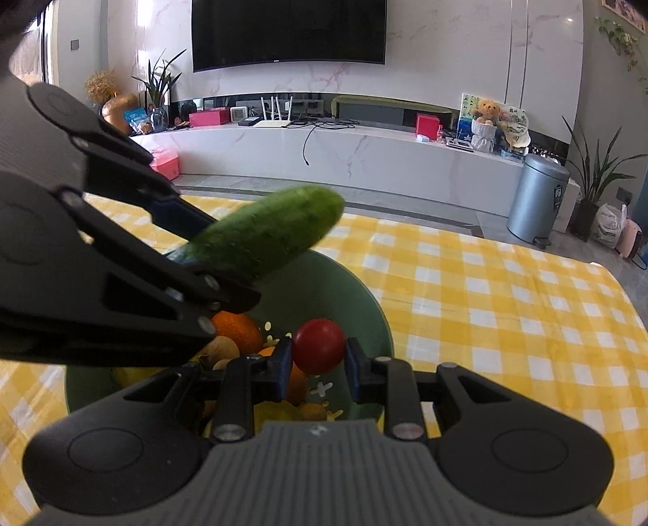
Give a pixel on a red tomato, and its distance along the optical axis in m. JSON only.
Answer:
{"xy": [318, 346], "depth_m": 0.130}

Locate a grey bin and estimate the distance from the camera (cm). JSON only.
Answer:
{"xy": [537, 198], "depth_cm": 113.3}

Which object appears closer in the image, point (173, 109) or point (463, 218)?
point (463, 218)

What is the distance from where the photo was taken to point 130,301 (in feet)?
0.23

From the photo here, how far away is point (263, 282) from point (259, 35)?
1.79 metres

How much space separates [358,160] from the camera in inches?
60.41

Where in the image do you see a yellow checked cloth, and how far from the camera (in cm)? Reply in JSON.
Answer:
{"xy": [506, 307], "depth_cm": 29.0}

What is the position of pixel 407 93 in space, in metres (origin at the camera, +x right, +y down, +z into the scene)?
(0.473, -0.962, 1.476)

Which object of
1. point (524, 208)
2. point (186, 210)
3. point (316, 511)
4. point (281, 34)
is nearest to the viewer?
point (316, 511)

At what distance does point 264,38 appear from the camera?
1.38 meters

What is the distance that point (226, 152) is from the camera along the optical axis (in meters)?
1.69

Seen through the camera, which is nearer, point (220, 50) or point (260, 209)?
point (260, 209)

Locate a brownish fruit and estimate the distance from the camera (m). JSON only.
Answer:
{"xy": [220, 350], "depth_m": 0.181}

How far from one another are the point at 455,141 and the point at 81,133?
5.580 ft

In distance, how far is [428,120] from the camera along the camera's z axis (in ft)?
4.80

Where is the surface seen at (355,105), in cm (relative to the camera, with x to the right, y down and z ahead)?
(18.9, -93.9, 163.3)

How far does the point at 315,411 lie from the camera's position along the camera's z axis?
181 mm

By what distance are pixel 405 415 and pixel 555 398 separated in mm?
242

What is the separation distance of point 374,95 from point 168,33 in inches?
61.03

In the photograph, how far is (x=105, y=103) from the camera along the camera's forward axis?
166.3 cm

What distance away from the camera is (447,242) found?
39.9 cm

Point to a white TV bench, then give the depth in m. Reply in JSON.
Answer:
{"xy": [365, 154], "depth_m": 1.506}

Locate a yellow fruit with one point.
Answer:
(280, 413)
